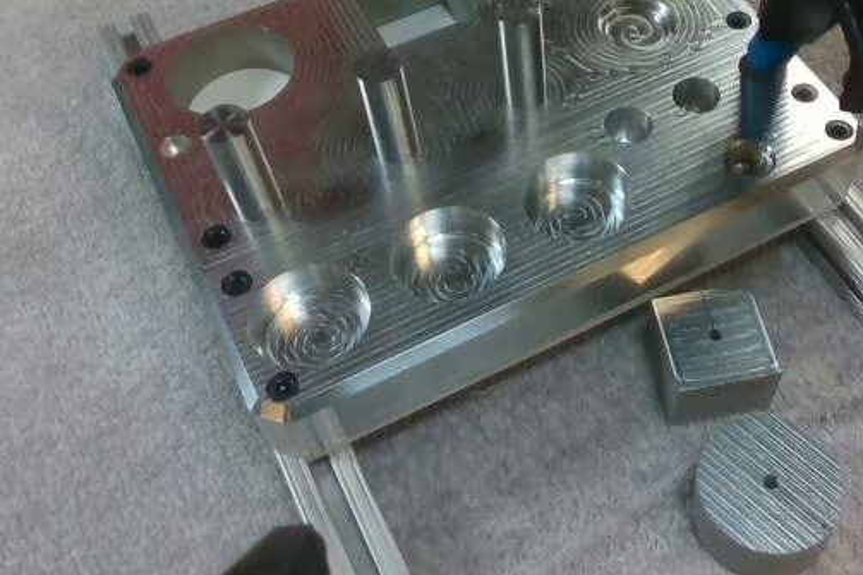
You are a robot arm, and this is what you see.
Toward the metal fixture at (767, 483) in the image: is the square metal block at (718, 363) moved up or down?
Down
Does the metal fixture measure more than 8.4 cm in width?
No
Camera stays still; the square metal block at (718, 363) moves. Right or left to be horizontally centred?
Left
